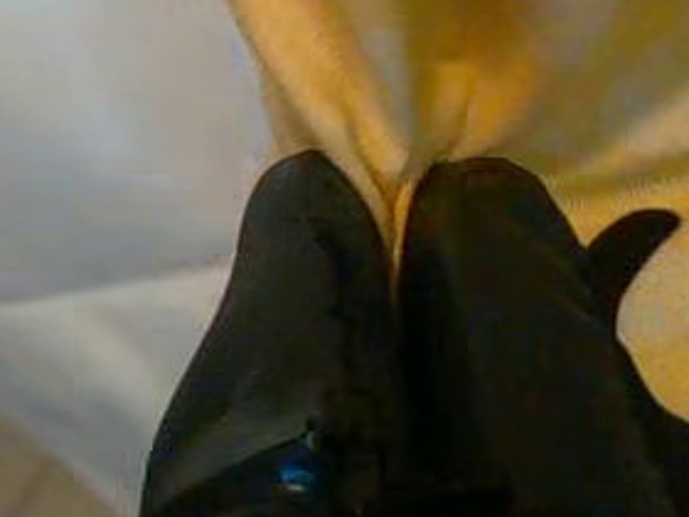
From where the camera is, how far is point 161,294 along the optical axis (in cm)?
15.2

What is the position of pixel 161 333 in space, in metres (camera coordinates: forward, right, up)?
(0.154, -0.028, -0.011)

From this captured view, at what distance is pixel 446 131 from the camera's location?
88 mm

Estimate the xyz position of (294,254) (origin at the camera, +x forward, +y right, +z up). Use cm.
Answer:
(7.5, -0.4, 0.0)

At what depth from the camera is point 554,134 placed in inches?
3.77

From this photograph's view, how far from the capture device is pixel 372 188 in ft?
0.275

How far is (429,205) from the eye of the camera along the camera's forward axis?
83 mm

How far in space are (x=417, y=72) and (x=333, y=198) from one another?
0.014 metres

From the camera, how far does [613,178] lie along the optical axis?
101 millimetres

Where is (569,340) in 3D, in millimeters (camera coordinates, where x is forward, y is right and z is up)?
(69, 15, -5)

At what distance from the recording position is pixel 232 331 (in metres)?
0.071

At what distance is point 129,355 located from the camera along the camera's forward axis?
15.7 cm

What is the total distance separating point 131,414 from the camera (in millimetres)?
160
